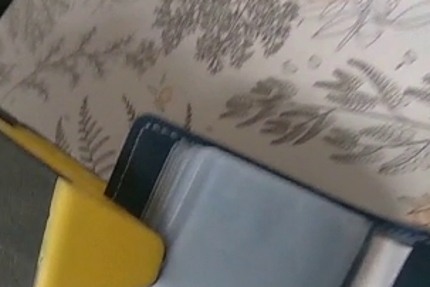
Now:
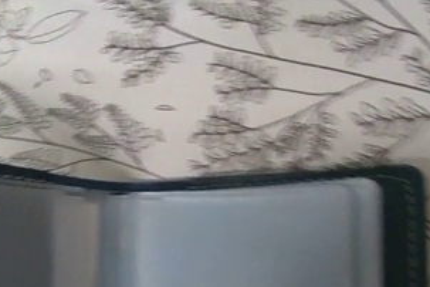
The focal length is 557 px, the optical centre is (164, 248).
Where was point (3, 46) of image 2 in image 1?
[369, 29]
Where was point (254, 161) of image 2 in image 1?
out of view
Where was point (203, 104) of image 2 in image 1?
out of view
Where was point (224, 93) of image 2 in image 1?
out of view
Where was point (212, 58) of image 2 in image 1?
out of view
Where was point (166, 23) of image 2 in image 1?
out of view
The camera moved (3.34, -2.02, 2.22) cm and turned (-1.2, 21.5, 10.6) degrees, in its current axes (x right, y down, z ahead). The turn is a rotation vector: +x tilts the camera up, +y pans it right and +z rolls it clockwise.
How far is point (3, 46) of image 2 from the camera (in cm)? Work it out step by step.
Same point in image 1: (369, 29)
Lens distortion: small
With the camera's turn undone = (369, 29) rotated by (1.2, -21.5, -10.6) degrees = (111, 13)
Disparity in x = 111 - 3 = 108 px
Pixels from centre = 111 - 164 = -53 px
Depth = (focal length · move right - pixels from centre · move ahead) / disparity = (557 · 3.34 - (-53) · 2.22) / 108 = (1860.38 - (-117.66)) / 108 = 1978.04 / 108 = 18.3 cm
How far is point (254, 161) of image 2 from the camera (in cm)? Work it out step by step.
Same point in image 1: out of view, so can't triangulate
Estimated depth ≈ 14.7 cm
